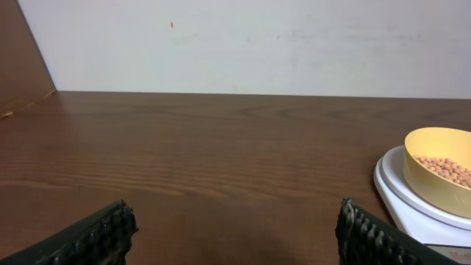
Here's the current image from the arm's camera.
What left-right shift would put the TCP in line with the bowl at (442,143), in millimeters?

The left/right gap between the gripper fingers and the bowl at (442,143) measures 263 millimeters to the right.

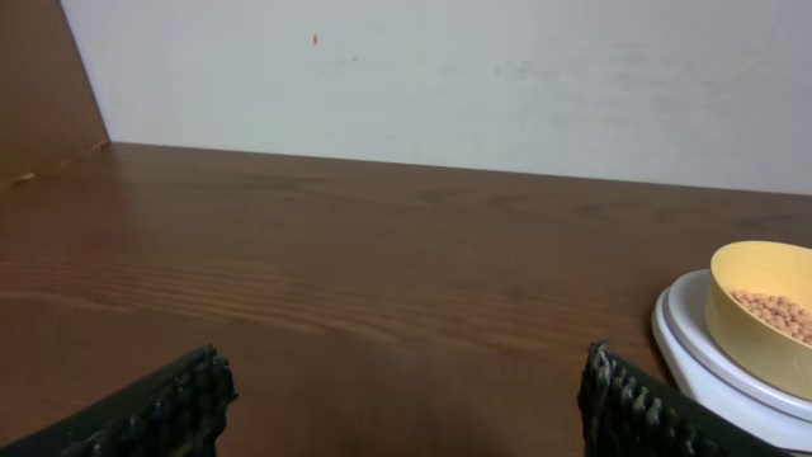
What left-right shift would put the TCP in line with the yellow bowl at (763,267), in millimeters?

The left/right gap between the gripper fingers and the yellow bowl at (763,267) measures 263 millimeters to the right.

